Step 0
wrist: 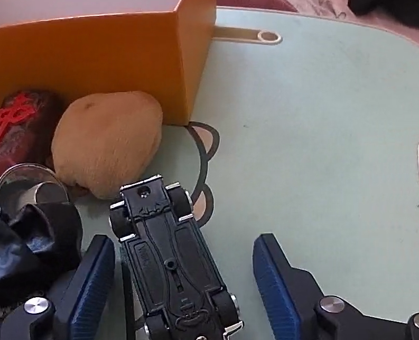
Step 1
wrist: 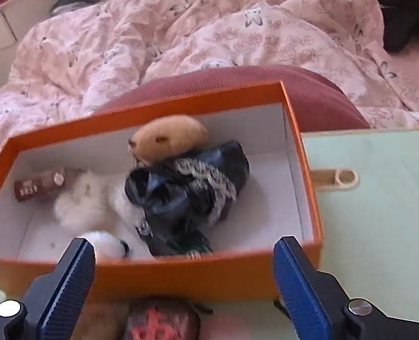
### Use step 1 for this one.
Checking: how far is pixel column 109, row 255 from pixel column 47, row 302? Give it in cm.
12.9

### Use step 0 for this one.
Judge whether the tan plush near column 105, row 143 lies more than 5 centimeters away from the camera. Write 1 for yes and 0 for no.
1

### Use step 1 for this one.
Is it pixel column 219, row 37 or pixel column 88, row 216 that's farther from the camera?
pixel column 219, row 37

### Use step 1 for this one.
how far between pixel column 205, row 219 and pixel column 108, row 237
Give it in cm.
6.7

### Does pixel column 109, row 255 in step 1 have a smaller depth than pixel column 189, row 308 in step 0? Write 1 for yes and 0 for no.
0

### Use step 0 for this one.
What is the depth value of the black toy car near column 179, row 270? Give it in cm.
10.2

